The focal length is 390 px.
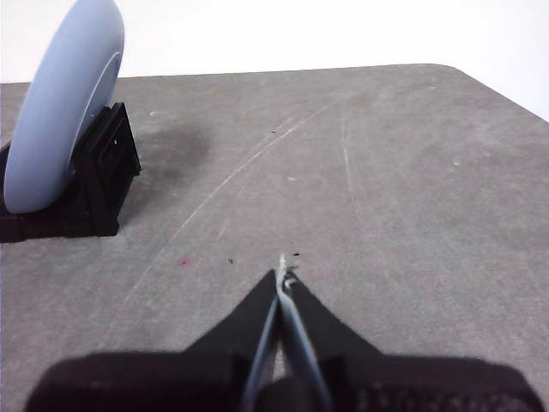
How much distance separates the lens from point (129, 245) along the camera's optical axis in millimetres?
324

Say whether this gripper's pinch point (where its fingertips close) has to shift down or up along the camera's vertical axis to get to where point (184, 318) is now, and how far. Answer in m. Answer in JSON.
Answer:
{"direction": "down", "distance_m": 0.051}

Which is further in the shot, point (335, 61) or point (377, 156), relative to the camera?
point (335, 61)

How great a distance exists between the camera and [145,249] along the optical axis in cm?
32.0

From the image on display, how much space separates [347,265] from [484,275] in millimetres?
100

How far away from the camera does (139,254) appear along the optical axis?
0.315m

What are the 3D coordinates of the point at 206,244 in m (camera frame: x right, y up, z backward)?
(-0.063, -0.033, -0.323)

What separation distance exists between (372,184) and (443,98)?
0.298m

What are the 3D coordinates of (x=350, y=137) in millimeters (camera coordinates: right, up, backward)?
(88, 85, -491)

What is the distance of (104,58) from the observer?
0.943 feet

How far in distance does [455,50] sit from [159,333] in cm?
73.8

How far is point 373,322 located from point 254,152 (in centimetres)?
26.6

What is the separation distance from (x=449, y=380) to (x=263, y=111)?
54.2 cm

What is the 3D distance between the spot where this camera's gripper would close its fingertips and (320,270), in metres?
0.165

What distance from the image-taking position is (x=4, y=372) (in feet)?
0.750

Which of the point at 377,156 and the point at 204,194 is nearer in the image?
the point at 204,194

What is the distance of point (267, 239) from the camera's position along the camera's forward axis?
32.7 cm

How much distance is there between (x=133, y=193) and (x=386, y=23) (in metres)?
0.560

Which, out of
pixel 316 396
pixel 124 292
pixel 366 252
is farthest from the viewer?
pixel 366 252

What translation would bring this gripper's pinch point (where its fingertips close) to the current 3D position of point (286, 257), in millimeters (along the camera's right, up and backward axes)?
(5, -16, -173)

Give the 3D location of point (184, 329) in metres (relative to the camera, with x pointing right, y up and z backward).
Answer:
(-0.064, -0.082, -0.254)

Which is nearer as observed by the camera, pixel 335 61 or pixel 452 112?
pixel 452 112

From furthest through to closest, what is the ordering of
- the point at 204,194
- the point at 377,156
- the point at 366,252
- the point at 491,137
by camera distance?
the point at 491,137 → the point at 377,156 → the point at 204,194 → the point at 366,252

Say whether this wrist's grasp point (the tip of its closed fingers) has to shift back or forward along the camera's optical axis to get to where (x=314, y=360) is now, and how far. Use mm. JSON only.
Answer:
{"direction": "back", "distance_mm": 57}

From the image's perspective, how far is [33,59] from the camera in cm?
68.6

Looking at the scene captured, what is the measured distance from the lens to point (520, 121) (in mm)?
521

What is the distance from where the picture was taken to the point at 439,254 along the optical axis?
0.307 metres
